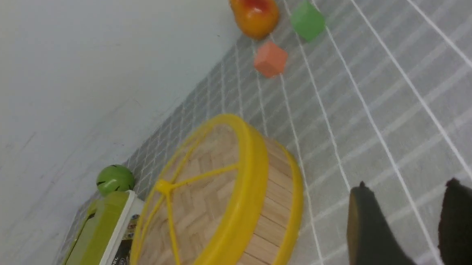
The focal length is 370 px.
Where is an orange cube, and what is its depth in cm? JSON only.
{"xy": [270, 56], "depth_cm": 56.4}
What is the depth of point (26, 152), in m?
0.981
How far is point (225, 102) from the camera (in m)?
0.694
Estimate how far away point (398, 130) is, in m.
0.343
